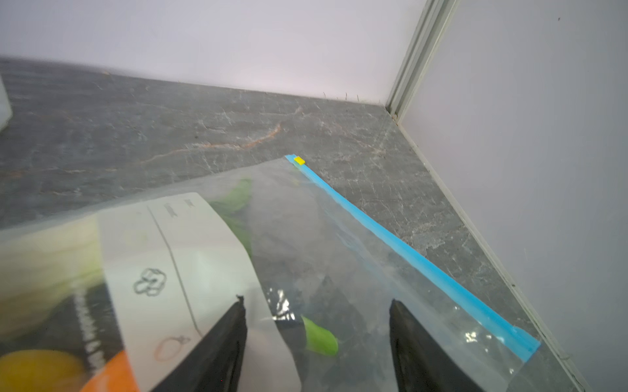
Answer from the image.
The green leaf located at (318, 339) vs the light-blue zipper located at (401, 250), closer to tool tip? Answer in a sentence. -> If you compare the green leaf located at (318, 339) and the light-blue zipper located at (401, 250), the one nearest the gripper jaws is the green leaf.
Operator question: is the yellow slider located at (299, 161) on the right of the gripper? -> nope
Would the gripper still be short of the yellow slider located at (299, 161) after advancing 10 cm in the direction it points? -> yep
